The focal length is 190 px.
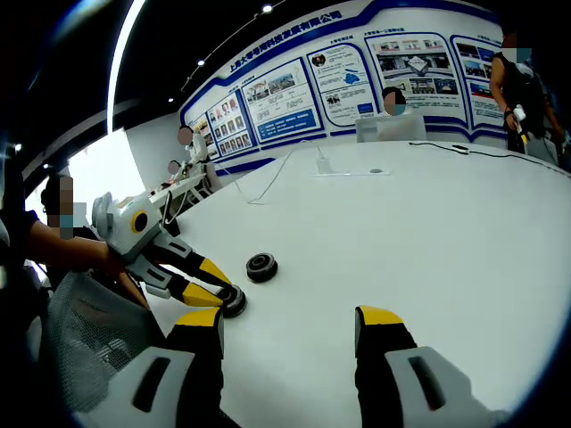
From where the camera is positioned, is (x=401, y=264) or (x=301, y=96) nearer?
(x=401, y=264)

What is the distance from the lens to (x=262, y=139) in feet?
9.054

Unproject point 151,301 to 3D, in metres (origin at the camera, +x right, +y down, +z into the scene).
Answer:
(-0.249, 0.146, 0.249)

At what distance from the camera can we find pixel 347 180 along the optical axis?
19.28 inches

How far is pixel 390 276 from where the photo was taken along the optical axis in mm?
187

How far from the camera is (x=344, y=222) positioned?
0.314 metres

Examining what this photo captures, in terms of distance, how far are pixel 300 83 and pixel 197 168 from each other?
1703 millimetres

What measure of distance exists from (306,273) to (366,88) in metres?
2.174

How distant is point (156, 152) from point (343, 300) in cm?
463.9

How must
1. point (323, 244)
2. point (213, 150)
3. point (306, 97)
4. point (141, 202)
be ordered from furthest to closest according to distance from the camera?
point (213, 150) > point (306, 97) > point (323, 244) > point (141, 202)

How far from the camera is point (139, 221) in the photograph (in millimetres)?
165

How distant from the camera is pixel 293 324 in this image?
0.173m

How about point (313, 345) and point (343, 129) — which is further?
point (343, 129)

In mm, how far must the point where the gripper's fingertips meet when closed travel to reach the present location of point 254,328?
86

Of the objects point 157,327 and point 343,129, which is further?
point 343,129

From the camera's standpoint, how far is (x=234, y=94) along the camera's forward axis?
2475 millimetres

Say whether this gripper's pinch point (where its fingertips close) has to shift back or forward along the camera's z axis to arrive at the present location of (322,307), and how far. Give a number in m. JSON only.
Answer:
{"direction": "forward", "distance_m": 0.057}

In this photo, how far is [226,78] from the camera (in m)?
2.341

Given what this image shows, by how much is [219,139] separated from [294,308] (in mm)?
3718

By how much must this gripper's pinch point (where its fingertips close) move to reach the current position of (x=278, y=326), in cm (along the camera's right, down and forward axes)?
(-1.5, 4.9, 4.9)

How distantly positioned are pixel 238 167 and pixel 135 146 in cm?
256.0

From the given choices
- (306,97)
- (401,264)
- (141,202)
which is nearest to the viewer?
(141,202)

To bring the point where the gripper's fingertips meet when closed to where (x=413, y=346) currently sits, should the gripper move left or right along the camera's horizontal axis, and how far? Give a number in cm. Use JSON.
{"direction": "right", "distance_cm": 5.5}

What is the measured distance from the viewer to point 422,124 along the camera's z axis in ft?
2.450

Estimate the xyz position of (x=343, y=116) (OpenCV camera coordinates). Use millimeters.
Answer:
(638, -1240, 1929)

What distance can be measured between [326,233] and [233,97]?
3178mm

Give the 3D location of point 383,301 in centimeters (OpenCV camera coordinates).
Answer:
(9.6, 8.3, 16.3)
